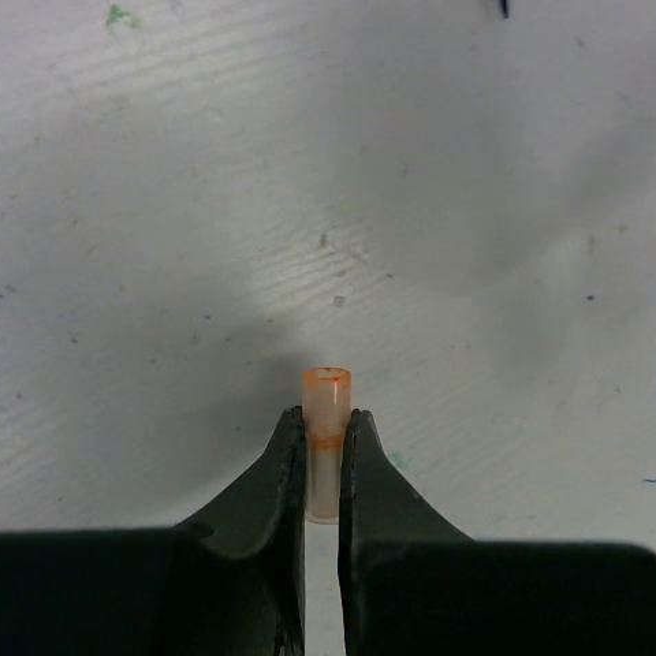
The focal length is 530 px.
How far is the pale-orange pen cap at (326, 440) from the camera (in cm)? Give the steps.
Real size ≈ 3.9 cm
Endpoints: (326, 366), (326, 522)
Apparent size = 522 − 366 = 156 px
Distance = focal length × real size ÷ apparent size = 530 × 3.9 ÷ 156 = 13.2 cm
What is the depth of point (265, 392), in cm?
15.8
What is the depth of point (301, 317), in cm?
15.5
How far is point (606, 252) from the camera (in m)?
0.195
